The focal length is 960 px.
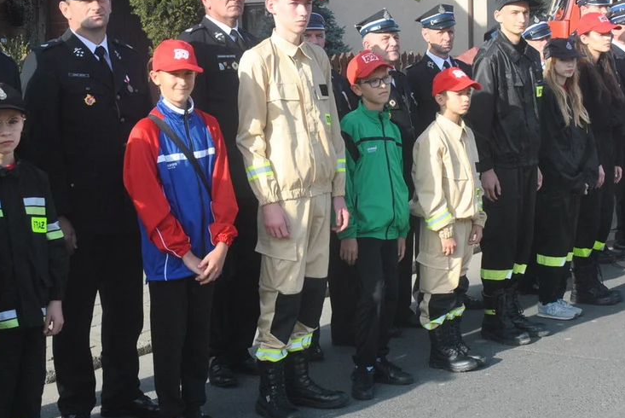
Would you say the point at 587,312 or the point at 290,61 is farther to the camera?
the point at 587,312

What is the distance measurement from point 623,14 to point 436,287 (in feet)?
13.3

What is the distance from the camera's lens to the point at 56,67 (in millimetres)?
4601

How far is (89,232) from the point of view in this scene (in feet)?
15.4

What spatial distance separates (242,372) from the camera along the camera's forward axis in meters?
5.67

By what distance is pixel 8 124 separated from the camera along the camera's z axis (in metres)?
3.96

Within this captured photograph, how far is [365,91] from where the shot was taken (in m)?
5.21

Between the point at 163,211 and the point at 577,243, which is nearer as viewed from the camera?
the point at 163,211

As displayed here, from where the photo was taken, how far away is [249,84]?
4744 millimetres

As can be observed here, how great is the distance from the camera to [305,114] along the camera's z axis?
485cm

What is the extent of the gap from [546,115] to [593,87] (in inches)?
33.5

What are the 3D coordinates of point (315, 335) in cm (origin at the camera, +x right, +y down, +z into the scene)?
(2, 75, 570)

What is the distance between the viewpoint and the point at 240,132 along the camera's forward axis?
481 centimetres

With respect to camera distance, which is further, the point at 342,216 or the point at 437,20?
the point at 437,20

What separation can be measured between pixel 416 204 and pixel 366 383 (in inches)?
42.4

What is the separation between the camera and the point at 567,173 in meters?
6.38

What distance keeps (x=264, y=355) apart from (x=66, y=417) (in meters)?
1.00

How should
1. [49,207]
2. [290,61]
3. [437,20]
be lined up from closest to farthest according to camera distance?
1. [49,207]
2. [290,61]
3. [437,20]

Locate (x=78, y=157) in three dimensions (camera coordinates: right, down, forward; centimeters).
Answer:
(-111, -25, 464)

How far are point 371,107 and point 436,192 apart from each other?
61cm

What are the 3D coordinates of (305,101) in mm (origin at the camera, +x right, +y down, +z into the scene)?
(-34, -546, 4849)

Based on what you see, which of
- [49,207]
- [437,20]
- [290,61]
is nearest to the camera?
[49,207]

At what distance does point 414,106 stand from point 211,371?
2.14m
